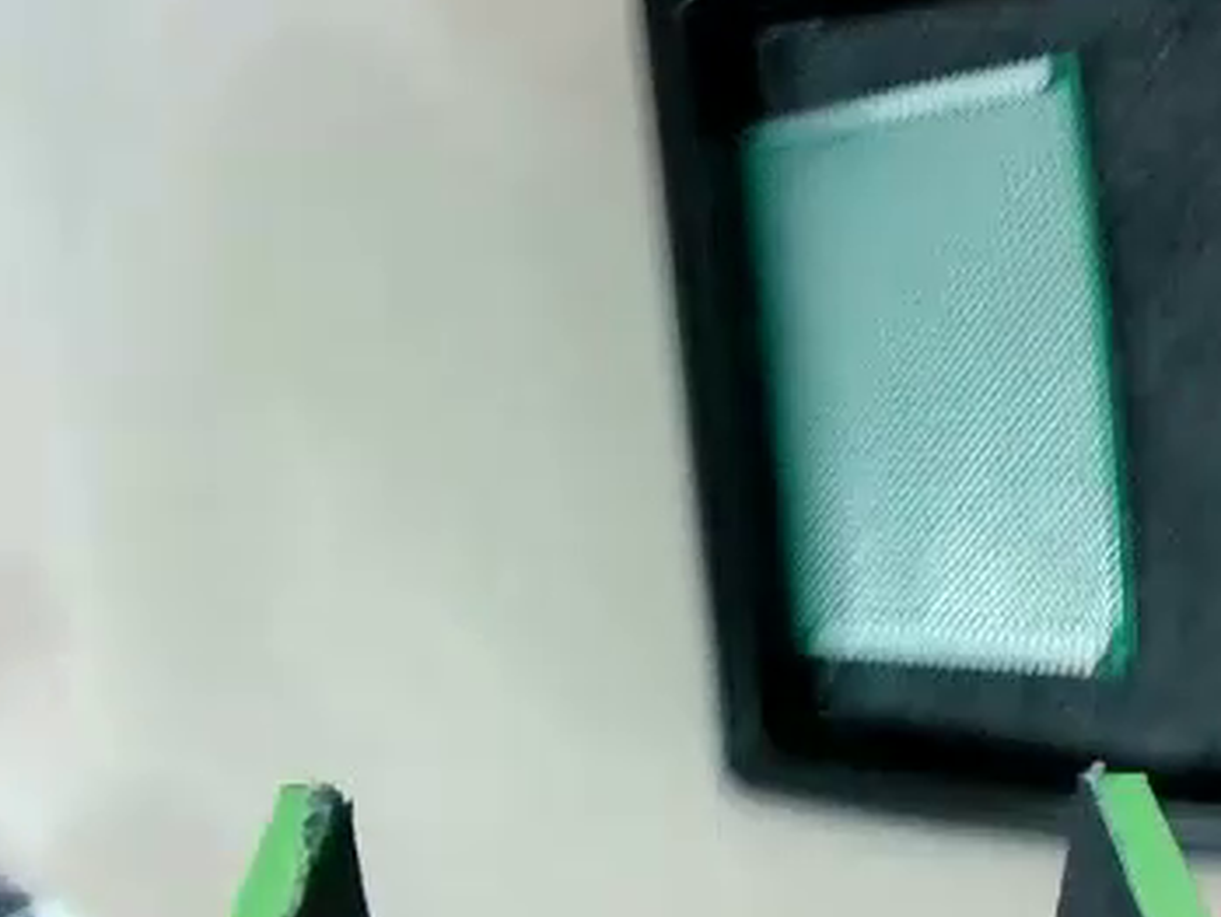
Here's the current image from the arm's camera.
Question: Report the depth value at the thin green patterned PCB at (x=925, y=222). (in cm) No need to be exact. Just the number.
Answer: 25

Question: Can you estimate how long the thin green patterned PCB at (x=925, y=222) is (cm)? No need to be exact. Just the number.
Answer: 12

